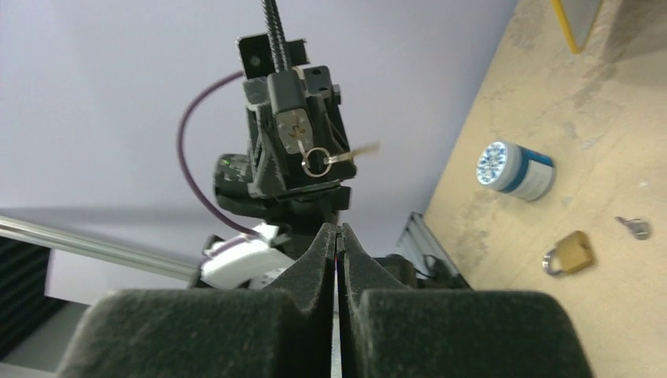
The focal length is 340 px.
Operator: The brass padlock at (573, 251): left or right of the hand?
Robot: right
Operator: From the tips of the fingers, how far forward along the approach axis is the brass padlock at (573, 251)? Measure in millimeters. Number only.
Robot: 93
